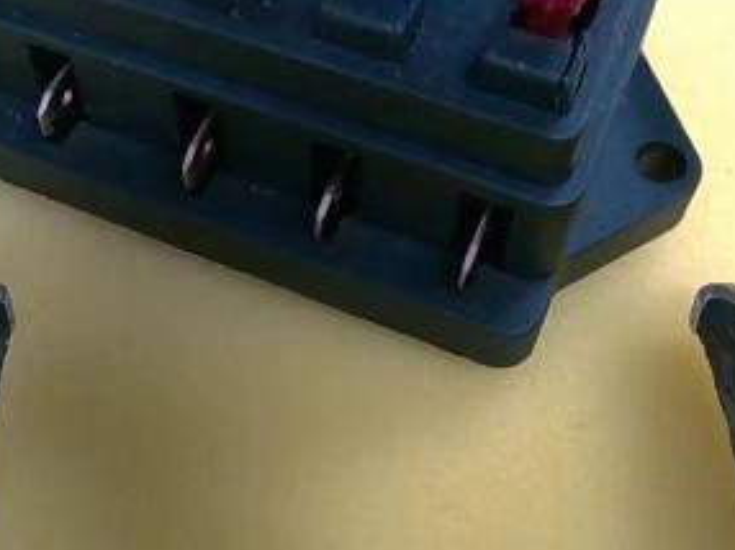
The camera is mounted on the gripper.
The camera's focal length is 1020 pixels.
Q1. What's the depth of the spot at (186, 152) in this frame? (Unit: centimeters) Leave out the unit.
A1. 11.2

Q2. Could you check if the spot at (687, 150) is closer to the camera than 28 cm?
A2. Yep.

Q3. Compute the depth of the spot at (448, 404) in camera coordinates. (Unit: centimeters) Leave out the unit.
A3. 11.2

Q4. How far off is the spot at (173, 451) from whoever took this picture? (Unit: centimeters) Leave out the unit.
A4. 10.8

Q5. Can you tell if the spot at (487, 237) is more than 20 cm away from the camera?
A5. Nope.

